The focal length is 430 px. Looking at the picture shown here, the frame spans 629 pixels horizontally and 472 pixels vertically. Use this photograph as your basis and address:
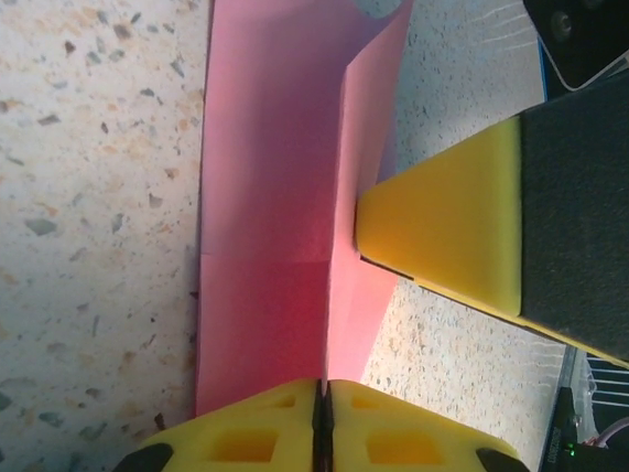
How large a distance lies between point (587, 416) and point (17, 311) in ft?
2.219

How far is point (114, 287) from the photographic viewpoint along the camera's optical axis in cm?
7.8

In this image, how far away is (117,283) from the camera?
7.8cm

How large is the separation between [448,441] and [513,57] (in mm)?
402

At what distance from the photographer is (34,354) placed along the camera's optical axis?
0.067 metres

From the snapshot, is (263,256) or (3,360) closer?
(3,360)

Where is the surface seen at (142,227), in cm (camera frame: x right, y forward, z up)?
(-3.3, 8.3, 0.2)

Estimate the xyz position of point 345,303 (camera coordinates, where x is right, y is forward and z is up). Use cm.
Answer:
(0.9, 13.1, -2.1)

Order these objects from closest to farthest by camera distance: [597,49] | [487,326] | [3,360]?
[3,360]
[597,49]
[487,326]

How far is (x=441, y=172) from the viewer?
84mm

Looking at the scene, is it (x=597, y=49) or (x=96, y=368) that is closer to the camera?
(x=96, y=368)

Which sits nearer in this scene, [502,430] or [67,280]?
[67,280]

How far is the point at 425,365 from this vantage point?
0.182 m

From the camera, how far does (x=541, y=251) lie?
0.241 ft

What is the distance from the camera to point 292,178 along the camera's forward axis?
0.118 metres

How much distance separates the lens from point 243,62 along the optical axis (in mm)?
107

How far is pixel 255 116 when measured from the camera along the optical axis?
10.9 centimetres

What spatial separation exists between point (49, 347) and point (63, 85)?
0.044m

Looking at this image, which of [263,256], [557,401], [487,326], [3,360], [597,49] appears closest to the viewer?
[3,360]

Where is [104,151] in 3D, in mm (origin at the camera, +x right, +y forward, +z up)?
(-38, 78, 15)

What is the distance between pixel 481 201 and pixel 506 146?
10mm

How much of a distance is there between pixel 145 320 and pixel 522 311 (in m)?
0.069

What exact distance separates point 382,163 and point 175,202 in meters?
0.092
